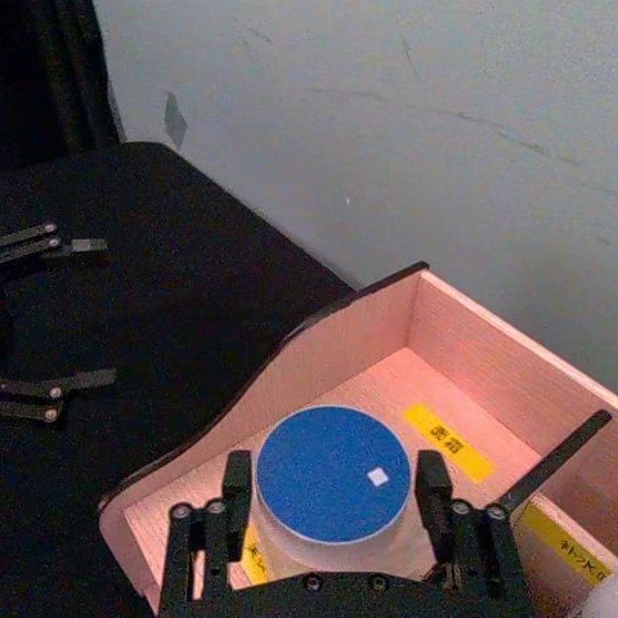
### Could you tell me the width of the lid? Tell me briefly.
Probably around 4.6 centimetres.

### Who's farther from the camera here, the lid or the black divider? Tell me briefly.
The black divider, it's more distant.

